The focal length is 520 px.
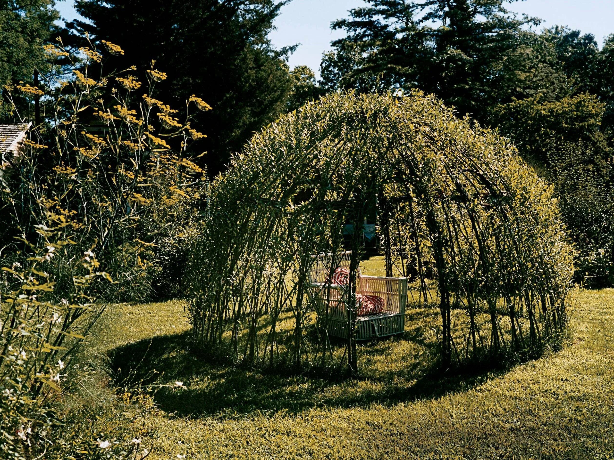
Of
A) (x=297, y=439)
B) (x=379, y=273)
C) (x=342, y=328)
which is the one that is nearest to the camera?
(x=297, y=439)

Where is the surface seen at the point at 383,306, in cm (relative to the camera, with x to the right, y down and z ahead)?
(121, 120, 812)

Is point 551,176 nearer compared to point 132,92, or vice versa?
point 551,176

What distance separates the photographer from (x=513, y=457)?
4.26m

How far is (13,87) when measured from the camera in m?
5.87

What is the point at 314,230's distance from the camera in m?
5.78

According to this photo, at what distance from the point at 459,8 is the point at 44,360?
24.0 meters

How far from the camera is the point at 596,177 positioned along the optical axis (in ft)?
46.9

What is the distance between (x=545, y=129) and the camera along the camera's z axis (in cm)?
2133

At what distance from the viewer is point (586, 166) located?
599 inches

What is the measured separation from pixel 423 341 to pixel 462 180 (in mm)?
2483

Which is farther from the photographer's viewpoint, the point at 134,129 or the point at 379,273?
the point at 379,273

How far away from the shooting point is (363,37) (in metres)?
24.7

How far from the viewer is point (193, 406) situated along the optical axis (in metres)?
5.51

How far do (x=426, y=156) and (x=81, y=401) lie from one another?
4396mm

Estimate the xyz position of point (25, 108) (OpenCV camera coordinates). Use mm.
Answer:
(-8815, -3816, 16239)

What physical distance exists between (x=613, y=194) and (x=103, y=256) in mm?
12496

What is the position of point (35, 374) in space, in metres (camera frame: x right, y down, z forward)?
(-1.66, 0.89, 3.17)

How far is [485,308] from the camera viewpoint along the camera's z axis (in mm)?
9437

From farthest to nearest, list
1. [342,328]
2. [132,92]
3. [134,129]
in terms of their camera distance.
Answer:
[132,92]
[342,328]
[134,129]

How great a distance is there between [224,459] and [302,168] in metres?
3.32

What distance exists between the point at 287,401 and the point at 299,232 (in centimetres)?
185
